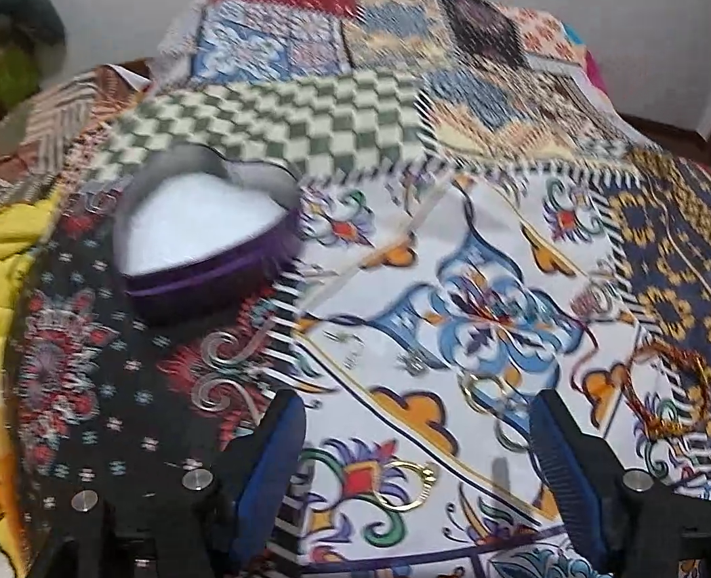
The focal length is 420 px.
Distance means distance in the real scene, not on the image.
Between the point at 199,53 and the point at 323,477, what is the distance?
1.621ft

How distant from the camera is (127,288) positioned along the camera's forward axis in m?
0.166

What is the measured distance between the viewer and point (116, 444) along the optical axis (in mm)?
143

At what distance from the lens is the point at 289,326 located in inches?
7.23

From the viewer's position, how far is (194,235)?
19.4cm

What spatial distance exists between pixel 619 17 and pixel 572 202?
1.676m

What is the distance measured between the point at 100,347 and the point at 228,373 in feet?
0.232

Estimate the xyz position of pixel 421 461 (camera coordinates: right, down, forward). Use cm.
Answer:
(2.3, 6.5, 14.8)

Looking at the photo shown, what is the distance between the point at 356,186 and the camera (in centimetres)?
24.6

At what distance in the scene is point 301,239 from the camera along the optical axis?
0.221 metres

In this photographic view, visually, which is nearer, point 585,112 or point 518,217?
point 518,217

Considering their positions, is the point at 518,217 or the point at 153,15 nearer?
the point at 518,217

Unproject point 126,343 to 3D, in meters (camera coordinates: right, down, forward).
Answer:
(-0.109, 0.025, 0.175)

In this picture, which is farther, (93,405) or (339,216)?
(339,216)

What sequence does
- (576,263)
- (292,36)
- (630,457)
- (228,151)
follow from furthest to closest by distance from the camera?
(292,36)
(228,151)
(576,263)
(630,457)

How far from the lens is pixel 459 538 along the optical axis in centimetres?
12.7

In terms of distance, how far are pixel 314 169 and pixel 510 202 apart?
0.121m

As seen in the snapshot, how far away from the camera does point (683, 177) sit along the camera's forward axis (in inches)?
10.08

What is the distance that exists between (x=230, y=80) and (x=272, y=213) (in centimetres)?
31.6

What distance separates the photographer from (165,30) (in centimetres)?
114.4

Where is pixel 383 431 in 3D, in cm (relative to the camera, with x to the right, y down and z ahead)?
(1.0, 5.5, 15.5)

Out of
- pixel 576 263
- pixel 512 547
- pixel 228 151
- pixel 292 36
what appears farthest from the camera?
pixel 292 36

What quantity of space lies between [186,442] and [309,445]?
4.8 cm
